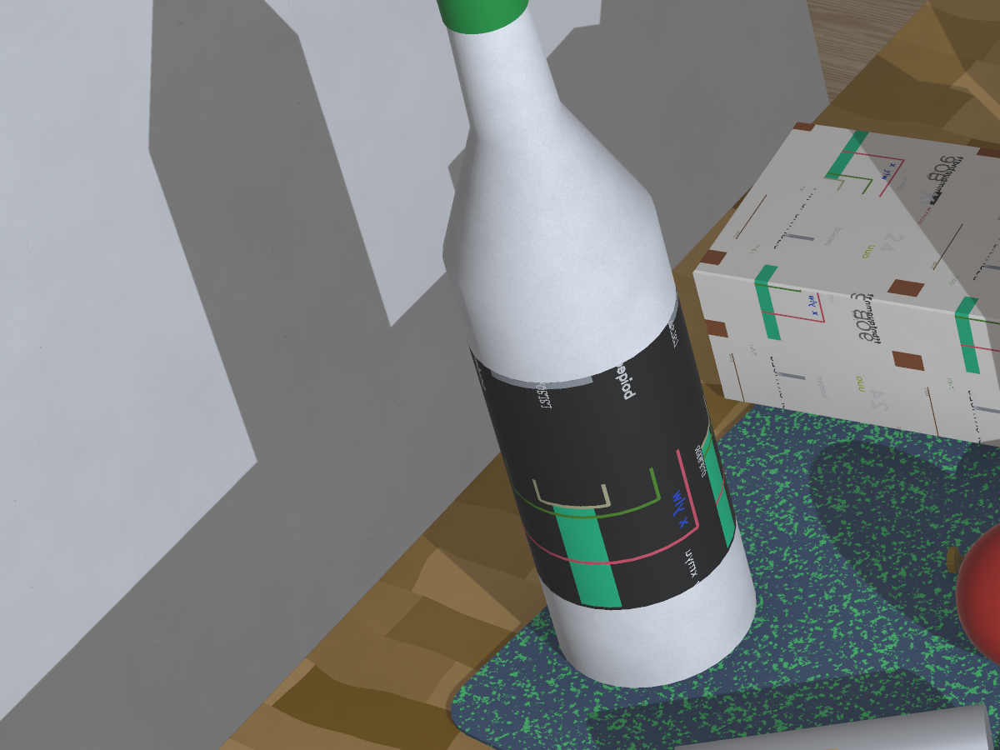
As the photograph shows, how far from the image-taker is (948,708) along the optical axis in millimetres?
1538

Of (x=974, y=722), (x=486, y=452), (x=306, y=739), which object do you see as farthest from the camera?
(x=486, y=452)

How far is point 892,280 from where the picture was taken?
65.20 inches

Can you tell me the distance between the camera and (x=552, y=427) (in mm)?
1537

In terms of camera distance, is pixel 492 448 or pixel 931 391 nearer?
pixel 931 391

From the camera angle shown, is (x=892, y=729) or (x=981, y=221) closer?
(x=892, y=729)

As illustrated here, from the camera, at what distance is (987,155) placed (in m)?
1.70

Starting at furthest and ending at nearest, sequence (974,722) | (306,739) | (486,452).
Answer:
(486,452)
(306,739)
(974,722)

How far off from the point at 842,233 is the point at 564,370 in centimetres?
20.5

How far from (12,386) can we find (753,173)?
1.643ft

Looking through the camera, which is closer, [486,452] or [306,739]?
[306,739]

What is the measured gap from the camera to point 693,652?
63.32 inches

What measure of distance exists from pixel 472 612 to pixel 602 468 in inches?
5.67

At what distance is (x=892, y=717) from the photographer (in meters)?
1.54

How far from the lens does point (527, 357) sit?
1.52m

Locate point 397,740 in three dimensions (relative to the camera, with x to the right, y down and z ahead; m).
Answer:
(-0.038, 0.135, 1.627)

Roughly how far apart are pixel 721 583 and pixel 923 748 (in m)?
0.11

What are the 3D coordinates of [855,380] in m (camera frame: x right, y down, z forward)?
(0.136, 0.002, 1.685)

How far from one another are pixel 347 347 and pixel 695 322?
189 millimetres

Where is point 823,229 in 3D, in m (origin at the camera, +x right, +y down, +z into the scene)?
(0.124, -0.056, 1.689)

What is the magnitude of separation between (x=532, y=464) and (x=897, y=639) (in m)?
0.16

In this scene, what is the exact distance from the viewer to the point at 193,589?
1.85 metres

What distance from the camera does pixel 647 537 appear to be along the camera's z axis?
157.0 centimetres
